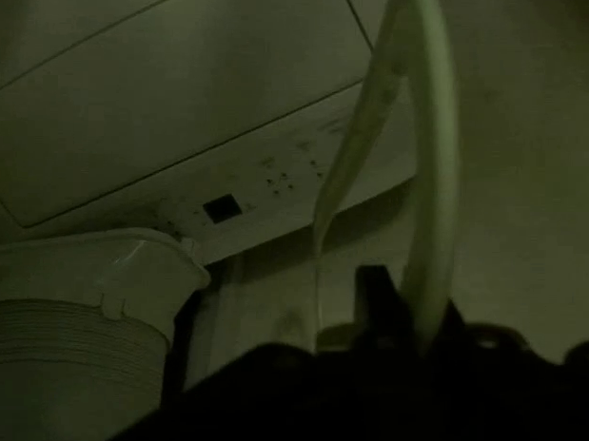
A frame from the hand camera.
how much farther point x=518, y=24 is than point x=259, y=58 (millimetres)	314
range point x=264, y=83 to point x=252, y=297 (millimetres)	258
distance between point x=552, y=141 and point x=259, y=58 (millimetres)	315
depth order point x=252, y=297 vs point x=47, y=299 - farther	point x=252, y=297
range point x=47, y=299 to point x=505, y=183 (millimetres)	407
